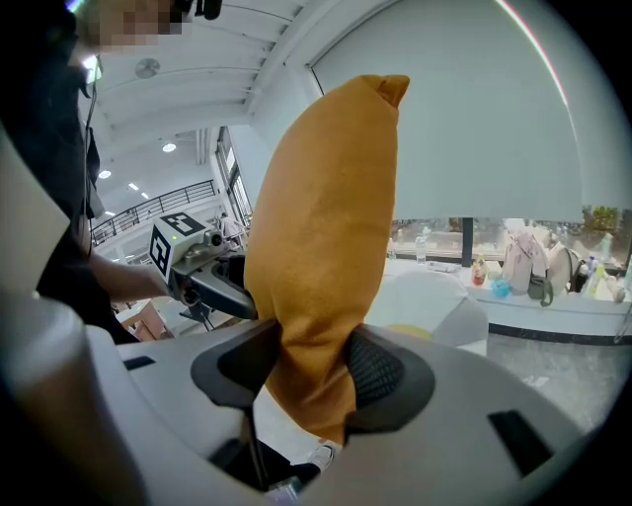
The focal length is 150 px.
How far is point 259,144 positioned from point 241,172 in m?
1.150

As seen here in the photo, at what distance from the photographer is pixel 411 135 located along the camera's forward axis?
84.2 centimetres

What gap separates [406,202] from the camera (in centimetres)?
109.5

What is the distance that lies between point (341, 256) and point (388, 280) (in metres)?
1.086

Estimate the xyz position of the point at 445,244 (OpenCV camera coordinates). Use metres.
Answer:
(1.271, -0.055, 1.173)

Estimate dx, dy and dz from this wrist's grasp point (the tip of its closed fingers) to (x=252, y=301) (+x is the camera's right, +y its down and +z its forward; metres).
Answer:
(-0.054, -0.002, 0.029)

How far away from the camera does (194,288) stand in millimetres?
149

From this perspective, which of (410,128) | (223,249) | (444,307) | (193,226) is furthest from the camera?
(410,128)

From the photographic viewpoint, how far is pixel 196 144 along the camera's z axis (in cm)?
445.2

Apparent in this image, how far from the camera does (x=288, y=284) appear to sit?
10.5 cm

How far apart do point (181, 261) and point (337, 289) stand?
0.191 metres

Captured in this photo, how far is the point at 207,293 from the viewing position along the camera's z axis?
0.462ft

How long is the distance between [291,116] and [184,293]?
1.916 m

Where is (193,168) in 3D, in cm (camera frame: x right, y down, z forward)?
(-506.3, -340.5, 471.2)

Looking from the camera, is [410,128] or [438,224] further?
[438,224]

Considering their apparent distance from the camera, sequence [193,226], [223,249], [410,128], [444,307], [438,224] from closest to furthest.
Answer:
[193,226]
[223,249]
[444,307]
[410,128]
[438,224]

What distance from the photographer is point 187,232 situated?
162 millimetres

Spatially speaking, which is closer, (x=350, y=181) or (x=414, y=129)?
(x=350, y=181)

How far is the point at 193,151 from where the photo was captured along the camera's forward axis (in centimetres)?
450.8

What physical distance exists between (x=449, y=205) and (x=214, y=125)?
298.6 cm

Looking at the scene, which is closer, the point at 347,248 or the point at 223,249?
the point at 347,248

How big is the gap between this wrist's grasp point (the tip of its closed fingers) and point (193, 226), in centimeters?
20.3

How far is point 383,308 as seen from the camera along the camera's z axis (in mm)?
969

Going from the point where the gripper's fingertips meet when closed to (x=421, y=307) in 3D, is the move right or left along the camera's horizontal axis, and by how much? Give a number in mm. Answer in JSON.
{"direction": "right", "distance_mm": 691}

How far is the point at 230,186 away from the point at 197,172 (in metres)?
1.883

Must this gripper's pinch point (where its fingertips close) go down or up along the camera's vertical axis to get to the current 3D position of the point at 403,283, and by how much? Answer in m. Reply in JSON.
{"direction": "down", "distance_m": 0.179}

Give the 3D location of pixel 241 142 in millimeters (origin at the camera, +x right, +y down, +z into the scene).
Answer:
(-1448, -2124, 2395)
